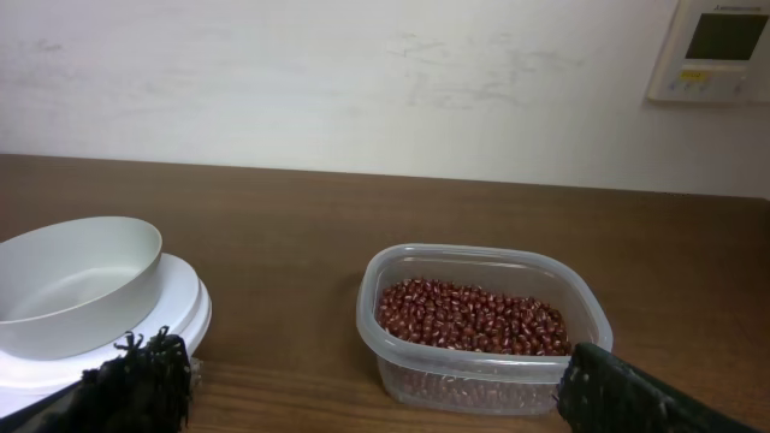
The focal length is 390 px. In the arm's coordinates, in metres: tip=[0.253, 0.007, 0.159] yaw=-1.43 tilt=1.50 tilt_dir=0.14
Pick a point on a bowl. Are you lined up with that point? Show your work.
Bowl: at (78, 284)
Spot straight below the gripper: below the picture
Gap right in the picture ≈ -0.241 m
Gap up in the picture ≈ 0.176 m
Picture right, in the arm's axes = (cos(yaw), sin(yaw)) = (cos(-1.43), sin(-1.43)) = (0.140, -0.990)
Picture up, in the arm's axes = (-sin(yaw), cos(yaw)) = (0.990, 0.140)
Move = gap right × picture right + gap up × picture up = -0.241 × (0.140, -0.990) + 0.176 × (0.990, 0.140) = (0.140, 0.263) m
Target = tip + move = (0.253, 0.007) + (0.140, 0.263) = (0.393, 0.270) m
Length of the move = √(0.140² + 0.263²) = 0.298 m
Lined up (within 0.02 m)? 0.298 ≥ 0.02, so no
